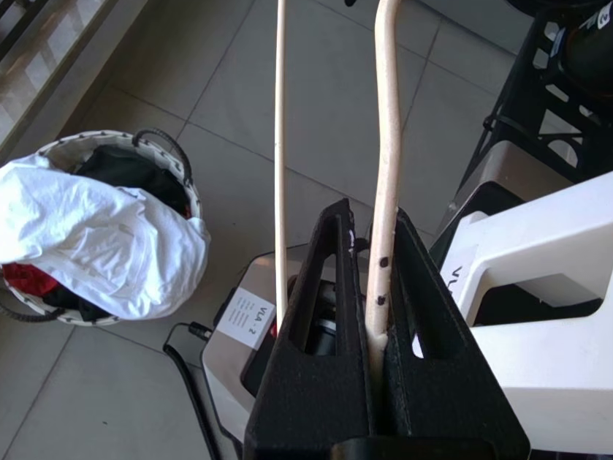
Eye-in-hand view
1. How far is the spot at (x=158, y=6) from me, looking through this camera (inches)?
55.0 inches
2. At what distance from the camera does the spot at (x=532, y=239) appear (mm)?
344 millimetres
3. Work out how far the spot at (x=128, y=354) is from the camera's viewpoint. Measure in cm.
115.7 centimetres
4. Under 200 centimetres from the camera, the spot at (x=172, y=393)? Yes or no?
yes
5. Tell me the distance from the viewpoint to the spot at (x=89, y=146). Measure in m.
0.939 metres
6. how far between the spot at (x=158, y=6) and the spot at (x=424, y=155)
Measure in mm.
916 millimetres
